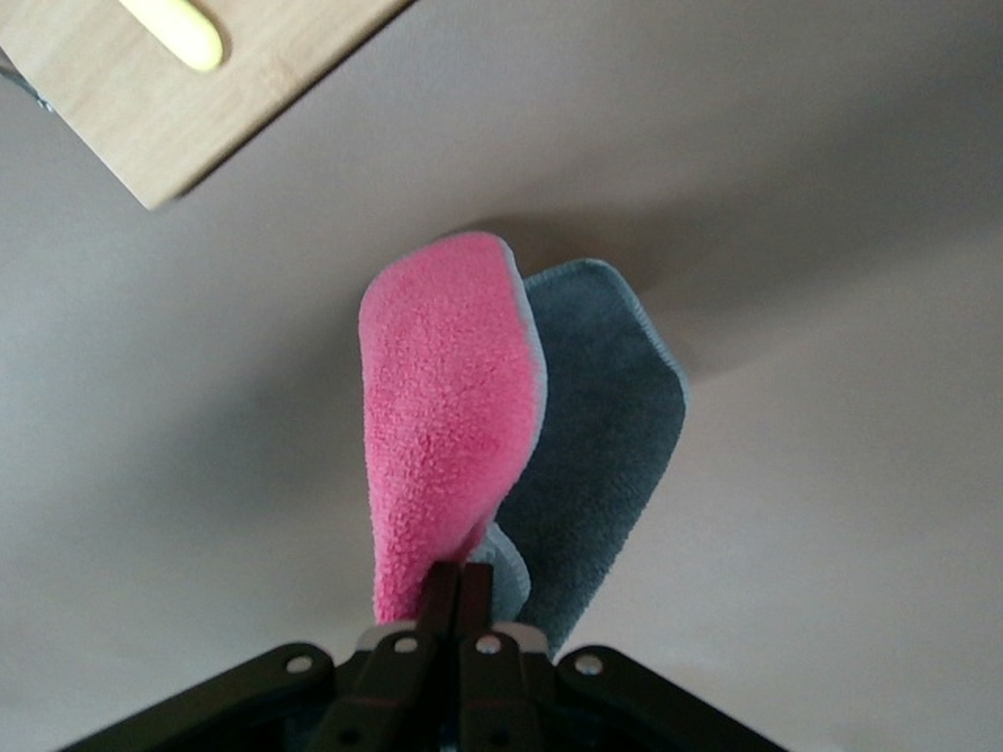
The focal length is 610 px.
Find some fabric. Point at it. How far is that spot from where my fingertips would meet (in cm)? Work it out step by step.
Where the fingertips would meet: at (465, 599), depth ≈ 16.4 cm
Fabric: at (575, 502), depth ≈ 27.5 cm
Forward = object depth − fingertip depth = 27.5 − 16.4 = 11.1 cm
Right of the fingertips ≈ 4.3 cm
Down from the fingertips ≈ -0.4 cm
Distance = √(forward² + right² + down²) = √(11.1² + 4.3² + (-0.4)²) = 11.9 cm
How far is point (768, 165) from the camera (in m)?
0.273
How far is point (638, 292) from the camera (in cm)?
31.5
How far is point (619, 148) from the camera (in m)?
0.278
